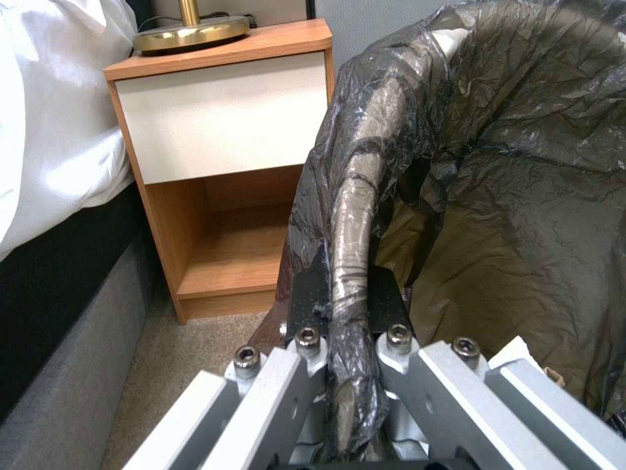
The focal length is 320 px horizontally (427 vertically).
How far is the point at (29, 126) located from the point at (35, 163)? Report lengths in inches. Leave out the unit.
1.4
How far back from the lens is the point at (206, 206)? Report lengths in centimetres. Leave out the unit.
92.9
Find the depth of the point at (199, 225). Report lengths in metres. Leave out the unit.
0.870
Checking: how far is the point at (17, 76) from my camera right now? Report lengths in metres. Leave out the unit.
0.410
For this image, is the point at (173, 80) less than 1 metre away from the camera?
Yep
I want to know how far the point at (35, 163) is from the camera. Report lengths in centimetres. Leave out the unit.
42.5
